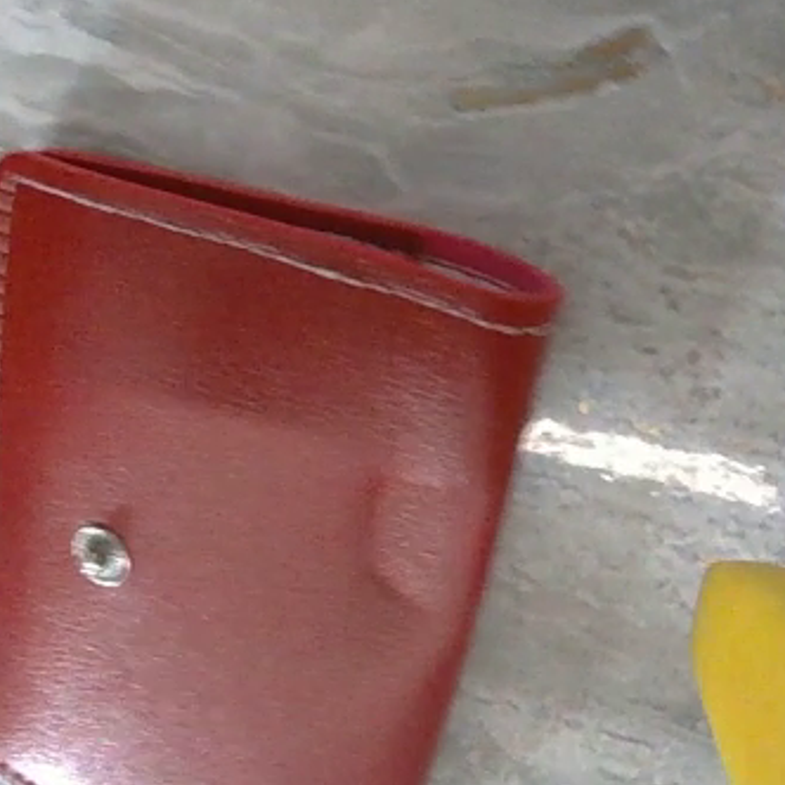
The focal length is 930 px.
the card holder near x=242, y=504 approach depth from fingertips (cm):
2.8
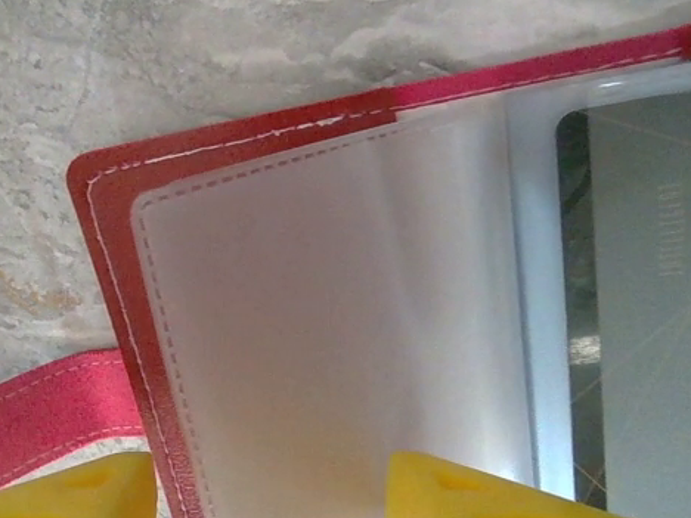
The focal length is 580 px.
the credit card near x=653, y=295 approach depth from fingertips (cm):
1.1
